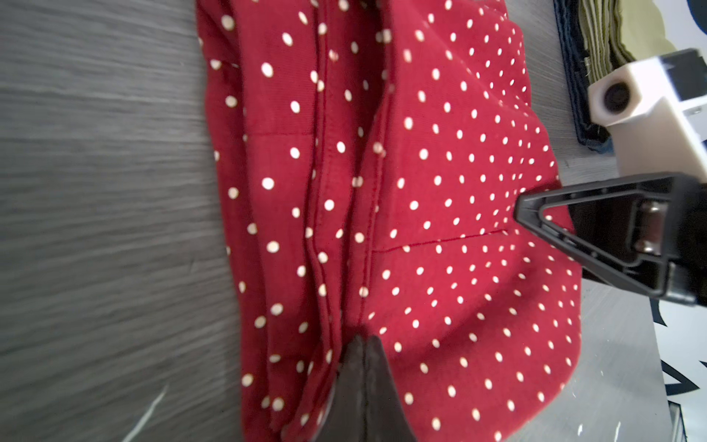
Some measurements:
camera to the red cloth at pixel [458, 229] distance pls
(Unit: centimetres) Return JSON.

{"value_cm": 13.4}

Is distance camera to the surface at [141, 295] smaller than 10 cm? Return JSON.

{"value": true}

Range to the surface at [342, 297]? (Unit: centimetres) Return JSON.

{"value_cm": 10.1}

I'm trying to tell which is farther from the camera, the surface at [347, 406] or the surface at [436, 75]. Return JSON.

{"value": "surface at [436, 75]"}

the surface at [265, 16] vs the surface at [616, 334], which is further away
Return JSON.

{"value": "surface at [616, 334]"}

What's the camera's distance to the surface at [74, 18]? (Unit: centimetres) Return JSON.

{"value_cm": 7.0}

